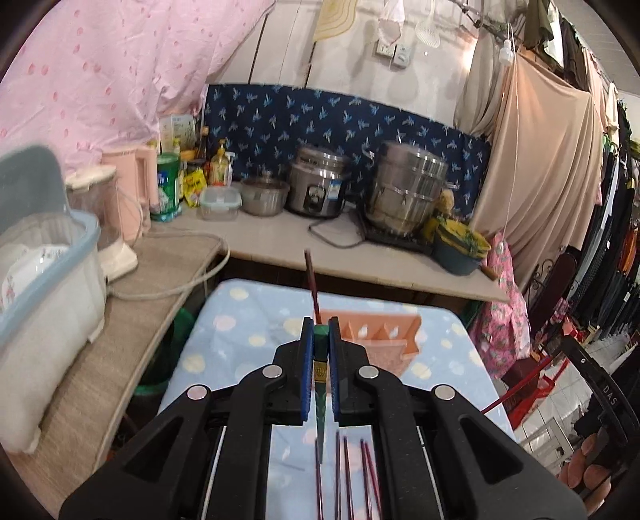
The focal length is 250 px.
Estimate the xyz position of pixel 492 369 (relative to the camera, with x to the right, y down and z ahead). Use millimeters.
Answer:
(807, 516, 865)

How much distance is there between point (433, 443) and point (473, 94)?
4.755 feet

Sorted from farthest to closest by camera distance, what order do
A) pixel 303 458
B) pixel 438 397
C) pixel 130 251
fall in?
pixel 130 251, pixel 303 458, pixel 438 397

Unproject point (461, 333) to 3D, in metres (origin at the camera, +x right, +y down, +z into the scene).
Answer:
(0.391, 0.206, 0.583)

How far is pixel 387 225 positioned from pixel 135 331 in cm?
82.4

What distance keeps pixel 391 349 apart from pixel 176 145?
2.989ft

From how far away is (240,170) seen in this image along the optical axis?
114.2 centimetres

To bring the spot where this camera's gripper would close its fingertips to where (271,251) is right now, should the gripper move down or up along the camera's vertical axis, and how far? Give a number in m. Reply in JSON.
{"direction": "up", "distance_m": 0.056}

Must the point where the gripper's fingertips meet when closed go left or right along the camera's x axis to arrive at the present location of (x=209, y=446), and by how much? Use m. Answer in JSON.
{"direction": "left", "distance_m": 0.031}

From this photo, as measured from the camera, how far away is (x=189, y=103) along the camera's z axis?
0.82 m

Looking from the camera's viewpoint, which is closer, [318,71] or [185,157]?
[185,157]

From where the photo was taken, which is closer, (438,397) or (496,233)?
(438,397)

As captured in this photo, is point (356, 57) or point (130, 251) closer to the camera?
point (130, 251)

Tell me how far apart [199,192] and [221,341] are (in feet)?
2.12

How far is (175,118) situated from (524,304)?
1810 millimetres

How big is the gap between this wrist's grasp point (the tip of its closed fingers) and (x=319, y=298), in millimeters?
482

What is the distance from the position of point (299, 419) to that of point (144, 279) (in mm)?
512

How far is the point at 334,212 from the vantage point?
0.96 m

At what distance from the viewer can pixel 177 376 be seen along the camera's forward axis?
0.34 m

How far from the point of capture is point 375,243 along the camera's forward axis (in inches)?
34.95

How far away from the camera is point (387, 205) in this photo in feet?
2.73

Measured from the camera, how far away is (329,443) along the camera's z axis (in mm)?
302

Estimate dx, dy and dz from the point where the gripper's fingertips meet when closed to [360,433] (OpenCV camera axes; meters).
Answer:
(0.065, 0.248, 0.192)

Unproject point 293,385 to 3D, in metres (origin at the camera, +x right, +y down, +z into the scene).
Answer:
(-0.009, 0.040, 0.071)

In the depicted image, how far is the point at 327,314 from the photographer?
0.36 meters

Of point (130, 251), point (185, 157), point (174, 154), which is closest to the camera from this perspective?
point (130, 251)

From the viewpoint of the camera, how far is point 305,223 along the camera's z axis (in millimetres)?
904
